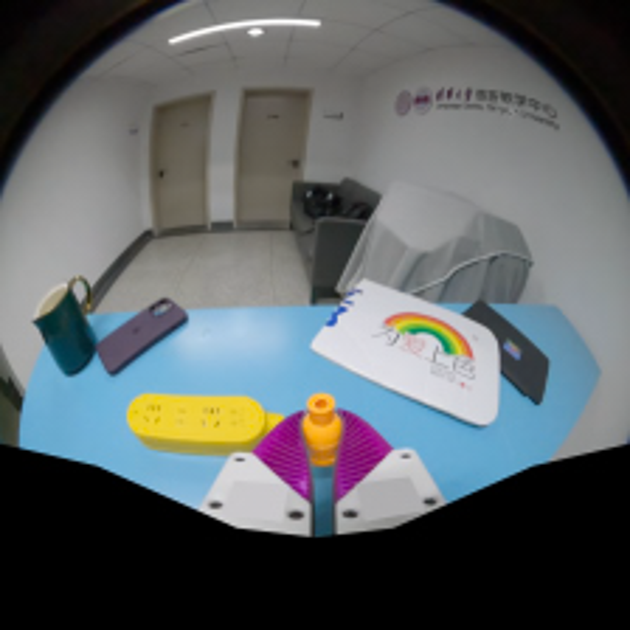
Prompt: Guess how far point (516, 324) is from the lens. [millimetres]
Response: 450 mm

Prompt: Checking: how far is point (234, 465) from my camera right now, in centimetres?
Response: 8.6 cm

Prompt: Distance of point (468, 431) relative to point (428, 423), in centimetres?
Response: 6.3 cm

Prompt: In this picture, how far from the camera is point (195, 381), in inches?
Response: 10.7 in

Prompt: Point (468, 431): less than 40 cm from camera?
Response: yep

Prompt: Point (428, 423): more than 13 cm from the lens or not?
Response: yep

